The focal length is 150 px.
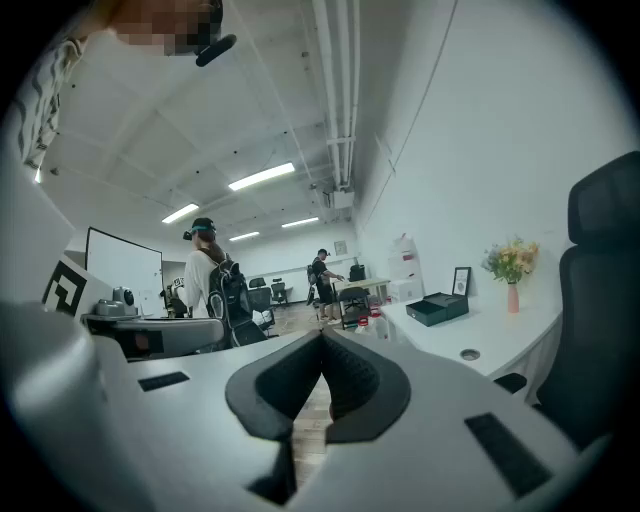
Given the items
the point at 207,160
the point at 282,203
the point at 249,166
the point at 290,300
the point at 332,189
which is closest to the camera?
the point at 207,160

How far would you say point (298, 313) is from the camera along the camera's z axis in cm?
416.7

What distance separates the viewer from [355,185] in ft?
12.075

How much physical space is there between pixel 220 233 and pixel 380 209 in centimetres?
524.3

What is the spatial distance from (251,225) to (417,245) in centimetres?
494.8

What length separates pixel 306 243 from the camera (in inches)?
202.24

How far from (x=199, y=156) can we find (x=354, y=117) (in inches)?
106.95

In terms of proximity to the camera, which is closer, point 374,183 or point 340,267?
point 374,183

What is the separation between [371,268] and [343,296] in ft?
6.650

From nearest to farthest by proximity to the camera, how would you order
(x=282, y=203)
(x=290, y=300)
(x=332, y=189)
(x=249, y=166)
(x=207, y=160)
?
1. (x=207, y=160)
2. (x=249, y=166)
3. (x=332, y=189)
4. (x=282, y=203)
5. (x=290, y=300)

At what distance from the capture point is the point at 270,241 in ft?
16.772

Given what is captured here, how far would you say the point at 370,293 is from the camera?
4145mm

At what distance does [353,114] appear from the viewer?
130.0 centimetres

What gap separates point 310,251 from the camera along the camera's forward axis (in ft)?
16.800

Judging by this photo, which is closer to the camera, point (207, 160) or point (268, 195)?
point (207, 160)

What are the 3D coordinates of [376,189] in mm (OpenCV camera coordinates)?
(925, -1084, 2344)

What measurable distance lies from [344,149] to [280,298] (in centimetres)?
468.0

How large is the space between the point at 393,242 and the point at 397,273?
0.346 meters

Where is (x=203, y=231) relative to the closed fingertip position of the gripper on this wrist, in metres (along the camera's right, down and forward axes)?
(-0.795, -0.206, 0.766)

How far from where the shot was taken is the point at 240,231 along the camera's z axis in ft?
16.080

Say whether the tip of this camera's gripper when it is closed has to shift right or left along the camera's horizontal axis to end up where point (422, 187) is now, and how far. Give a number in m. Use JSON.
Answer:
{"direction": "right", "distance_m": 0.885}

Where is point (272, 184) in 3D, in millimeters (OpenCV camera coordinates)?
(-1183, -1686, 3382)

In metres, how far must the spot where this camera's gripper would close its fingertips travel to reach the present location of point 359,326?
1.607

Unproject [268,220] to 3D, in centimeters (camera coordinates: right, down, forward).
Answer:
(-178.7, -113.4, 489.3)

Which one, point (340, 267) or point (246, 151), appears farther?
point (340, 267)

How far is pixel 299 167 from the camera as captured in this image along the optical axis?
10.185ft

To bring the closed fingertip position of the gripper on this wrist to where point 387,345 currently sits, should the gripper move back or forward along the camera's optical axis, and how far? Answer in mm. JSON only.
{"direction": "back", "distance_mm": 36}
